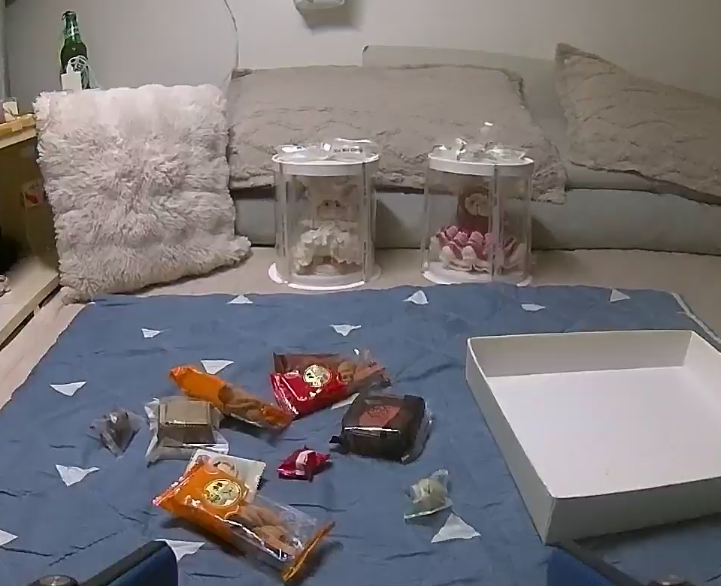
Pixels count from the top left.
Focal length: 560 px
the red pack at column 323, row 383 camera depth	23 inches
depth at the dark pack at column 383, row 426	20 inches
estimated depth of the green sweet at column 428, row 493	17 inches
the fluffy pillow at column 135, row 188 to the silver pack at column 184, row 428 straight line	20 inches
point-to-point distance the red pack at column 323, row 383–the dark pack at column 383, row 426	4 inches
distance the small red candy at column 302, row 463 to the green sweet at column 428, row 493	5 inches
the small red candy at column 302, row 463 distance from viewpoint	19 inches
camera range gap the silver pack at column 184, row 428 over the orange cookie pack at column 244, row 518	4 inches
